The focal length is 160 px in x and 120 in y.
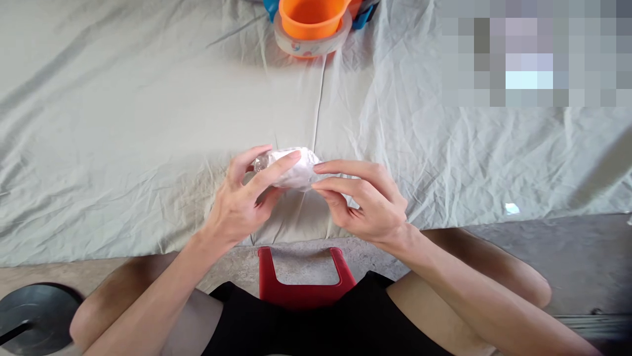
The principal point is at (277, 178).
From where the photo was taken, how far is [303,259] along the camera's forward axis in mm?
720

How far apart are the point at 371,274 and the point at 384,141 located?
47.9cm

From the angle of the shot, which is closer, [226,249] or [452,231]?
[226,249]

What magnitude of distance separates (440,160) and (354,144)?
0.432 feet

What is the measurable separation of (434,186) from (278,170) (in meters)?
0.251

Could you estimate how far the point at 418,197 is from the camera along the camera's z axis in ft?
0.757

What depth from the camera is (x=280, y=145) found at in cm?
23.5

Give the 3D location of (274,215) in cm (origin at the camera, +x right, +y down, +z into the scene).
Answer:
(-0.4, 7.2, 23.1)

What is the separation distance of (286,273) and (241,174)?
81.6 centimetres

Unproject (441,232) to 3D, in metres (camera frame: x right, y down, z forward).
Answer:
(0.369, 0.159, 0.349)

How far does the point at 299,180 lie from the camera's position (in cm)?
17.4

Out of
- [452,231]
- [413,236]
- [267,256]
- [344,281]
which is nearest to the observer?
[413,236]

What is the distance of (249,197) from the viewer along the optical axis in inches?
5.77

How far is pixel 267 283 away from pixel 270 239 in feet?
1.391

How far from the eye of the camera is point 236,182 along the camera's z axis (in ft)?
0.538

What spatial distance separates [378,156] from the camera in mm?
231

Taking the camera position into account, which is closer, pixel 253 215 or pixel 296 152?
pixel 296 152

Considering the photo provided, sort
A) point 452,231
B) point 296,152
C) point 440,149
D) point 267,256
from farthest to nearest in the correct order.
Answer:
point 267,256, point 452,231, point 440,149, point 296,152

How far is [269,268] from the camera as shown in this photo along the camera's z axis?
22.20 inches

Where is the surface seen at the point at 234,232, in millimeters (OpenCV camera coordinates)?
(-48, 81, 177)

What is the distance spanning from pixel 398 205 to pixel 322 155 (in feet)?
0.437

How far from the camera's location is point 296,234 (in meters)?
0.230

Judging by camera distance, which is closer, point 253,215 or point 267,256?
point 253,215
